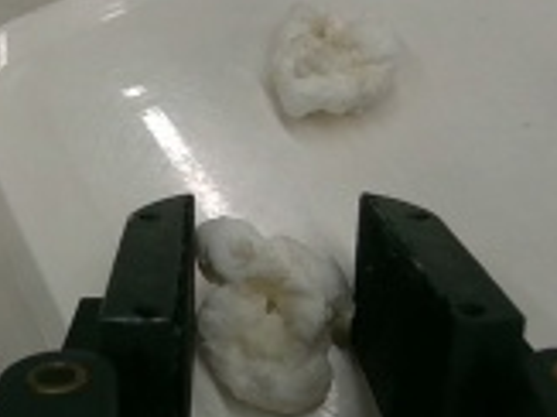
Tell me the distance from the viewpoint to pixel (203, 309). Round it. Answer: 9 centimetres
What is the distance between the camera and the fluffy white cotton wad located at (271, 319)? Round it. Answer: 9 centimetres
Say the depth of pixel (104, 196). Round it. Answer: 12 centimetres
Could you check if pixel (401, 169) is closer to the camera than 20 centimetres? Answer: yep
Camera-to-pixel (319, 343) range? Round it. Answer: 9 centimetres
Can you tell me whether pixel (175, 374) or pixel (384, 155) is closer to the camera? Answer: pixel (175, 374)
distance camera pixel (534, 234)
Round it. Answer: 12 centimetres
